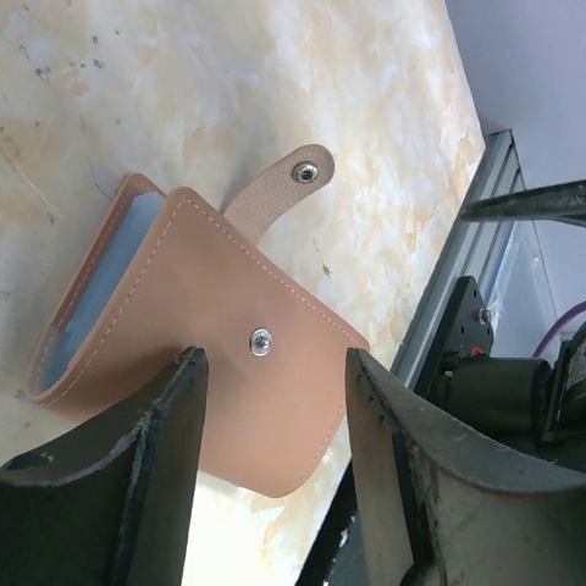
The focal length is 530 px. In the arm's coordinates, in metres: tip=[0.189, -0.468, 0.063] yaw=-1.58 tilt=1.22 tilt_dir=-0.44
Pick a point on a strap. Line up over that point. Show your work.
Strap: at (292, 180)
Going straight down, the gripper lands at: (229, 362)
Offset right in the picture ≈ 0.039 m
Offset up in the picture ≈ 0.072 m
Picture right, in the arm's axes = (cos(yaw), sin(yaw)) = (cos(-1.58), sin(-1.58)) = (-0.009, -1.000)
Picture up, in the arm's axes = (-sin(yaw), cos(yaw)) = (1.000, -0.009)
Move = offset right × picture right + offset up × picture up = 0.039 × (-0.009, -1.000) + 0.072 × (1.000, -0.009) = (0.072, -0.040) m
Goal = tip + move = (0.189, -0.468) + (0.072, -0.040) = (0.261, -0.508) m
Length of the move = √(0.072² + (-0.040)²) = 0.082 m
Lined up before the move (within 0.02 m)? 0.082 ≥ 0.02, so no
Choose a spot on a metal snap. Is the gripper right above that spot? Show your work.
Metal snap: at (259, 338)
Going straight down, the gripper lands at: (229, 362)
Offset right in the picture ≈ 0.010 m
Offset up in the picture ≈ 0.008 m
Picture right, in the arm's axes = (cos(yaw), sin(yaw)) = (cos(-1.58), sin(-1.58)) = (-0.009, -1.000)
Picture up, in the arm's axes = (-sin(yaw), cos(yaw)) = (1.000, -0.009)
Move = offset right × picture right + offset up × picture up = 0.010 × (-0.009, -1.000) + 0.008 × (1.000, -0.009) = (0.008, -0.010) m
Goal = tip + move = (0.189, -0.468) + (0.008, -0.010) = (0.197, -0.478) m
Length of the move = √(0.008² + (-0.010)²) = 0.013 m
Lined up (within 0.02 m)? 0.013 < 0.02, so yes
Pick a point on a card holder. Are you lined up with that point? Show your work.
Card holder: at (176, 287)
Going straight down, the gripper lands at: (229, 362)
Offset right in the picture ≈ -0.023 m
Offset up in the picture ≈ 0.020 m
Picture right, in the arm's axes = (cos(yaw), sin(yaw)) = (cos(-1.58), sin(-1.58)) = (-0.009, -1.000)
Picture up, in the arm's axes = (-sin(yaw), cos(yaw)) = (1.000, -0.009)
Move = offset right × picture right + offset up × picture up = -0.023 × (-0.009, -1.000) + 0.020 × (1.000, -0.009) = (0.020, 0.023) m
Goal = tip + move = (0.189, -0.468) + (0.020, 0.023) = (0.209, -0.445) m
Length of the move = √(0.020² + 0.023²) = 0.030 m
Lined up (within 0.02 m)? 0.030 ≥ 0.02, so no
